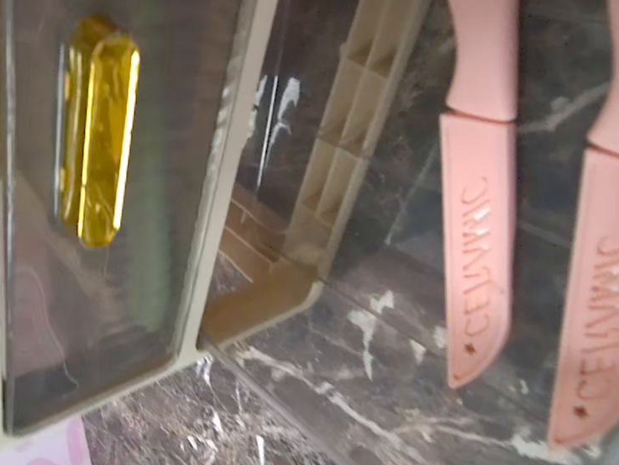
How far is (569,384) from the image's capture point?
0.637ft

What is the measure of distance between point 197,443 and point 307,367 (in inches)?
5.20

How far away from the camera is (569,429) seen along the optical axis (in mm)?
198

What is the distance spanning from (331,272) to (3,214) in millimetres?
172

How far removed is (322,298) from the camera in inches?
10.78

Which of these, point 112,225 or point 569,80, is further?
point 569,80

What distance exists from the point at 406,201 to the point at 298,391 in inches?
4.50

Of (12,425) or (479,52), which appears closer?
(12,425)

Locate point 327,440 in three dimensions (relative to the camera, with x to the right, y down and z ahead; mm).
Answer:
(6, 96, 290)

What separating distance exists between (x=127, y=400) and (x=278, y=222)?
25.6cm

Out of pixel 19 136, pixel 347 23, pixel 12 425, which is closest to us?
pixel 19 136

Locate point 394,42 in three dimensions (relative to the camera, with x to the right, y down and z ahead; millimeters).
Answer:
(27, -62, 215)

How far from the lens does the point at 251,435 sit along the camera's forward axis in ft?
1.089

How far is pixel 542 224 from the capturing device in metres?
0.207

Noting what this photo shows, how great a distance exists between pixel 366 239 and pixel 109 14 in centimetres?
15.6

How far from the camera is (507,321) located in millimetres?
201

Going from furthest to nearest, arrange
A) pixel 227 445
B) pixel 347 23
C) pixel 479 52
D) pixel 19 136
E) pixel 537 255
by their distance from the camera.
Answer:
pixel 227 445, pixel 347 23, pixel 537 255, pixel 479 52, pixel 19 136

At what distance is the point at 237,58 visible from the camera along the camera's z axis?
151mm

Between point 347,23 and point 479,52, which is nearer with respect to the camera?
point 479,52

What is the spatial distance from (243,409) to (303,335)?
0.247 ft

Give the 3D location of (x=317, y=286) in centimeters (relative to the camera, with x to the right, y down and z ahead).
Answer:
(0.1, 2.3, 26.2)

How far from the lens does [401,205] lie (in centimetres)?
23.7

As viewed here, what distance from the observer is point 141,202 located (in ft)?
0.508
